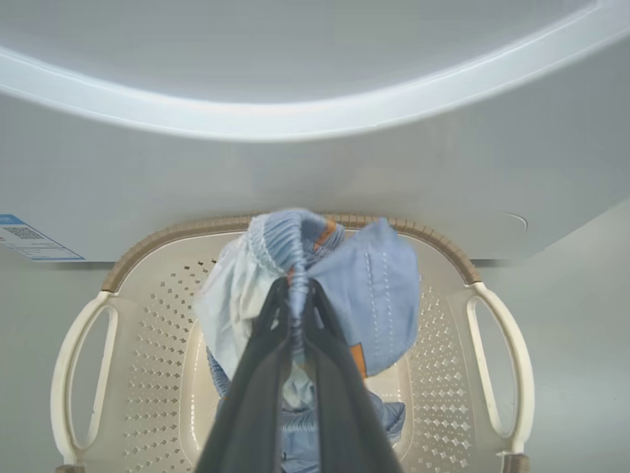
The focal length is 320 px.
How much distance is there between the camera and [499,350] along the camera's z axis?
0.381 m

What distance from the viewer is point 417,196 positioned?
0.243m

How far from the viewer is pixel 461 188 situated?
0.238 meters

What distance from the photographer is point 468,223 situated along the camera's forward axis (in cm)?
28.5

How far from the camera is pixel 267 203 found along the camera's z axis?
0.794ft

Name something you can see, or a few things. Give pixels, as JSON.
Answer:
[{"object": "blue garment", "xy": [371, 290]}, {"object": "washing machine", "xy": [293, 171]}, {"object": "basket", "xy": [168, 232]}]

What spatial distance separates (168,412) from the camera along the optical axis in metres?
0.245

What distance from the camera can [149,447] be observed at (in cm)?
22.8

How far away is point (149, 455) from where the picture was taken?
225 millimetres
